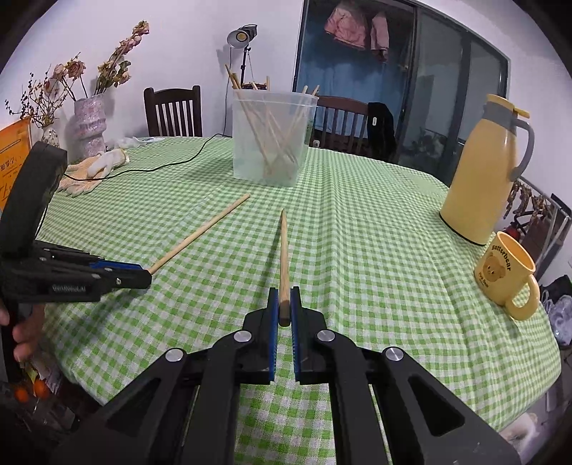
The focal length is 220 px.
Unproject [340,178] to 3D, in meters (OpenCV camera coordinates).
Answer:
(0.130, -0.135, 0.486)

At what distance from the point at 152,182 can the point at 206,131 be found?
4.707ft

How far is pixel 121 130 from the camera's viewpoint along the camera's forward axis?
731 millimetres

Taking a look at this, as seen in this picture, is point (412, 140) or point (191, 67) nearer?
point (191, 67)

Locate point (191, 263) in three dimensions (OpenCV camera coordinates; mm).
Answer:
(-102, 29, 225)

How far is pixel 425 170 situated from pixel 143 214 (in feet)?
8.471

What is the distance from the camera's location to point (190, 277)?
0.208 metres

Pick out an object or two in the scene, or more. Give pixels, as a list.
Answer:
- glossy yellow jug (479, 167)
- clear tub (272, 137)
- chopstick (284, 258)

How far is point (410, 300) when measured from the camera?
0.688ft

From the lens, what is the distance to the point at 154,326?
0.510ft

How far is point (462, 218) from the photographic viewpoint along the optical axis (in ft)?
1.110

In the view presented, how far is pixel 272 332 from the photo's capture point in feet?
0.269

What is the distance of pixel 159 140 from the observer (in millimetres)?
690

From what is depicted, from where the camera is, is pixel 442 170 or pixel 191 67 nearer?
pixel 191 67

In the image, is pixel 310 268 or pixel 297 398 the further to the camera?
pixel 310 268

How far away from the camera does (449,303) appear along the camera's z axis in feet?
0.674

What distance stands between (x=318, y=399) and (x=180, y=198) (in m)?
0.341

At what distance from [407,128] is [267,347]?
2.402 metres
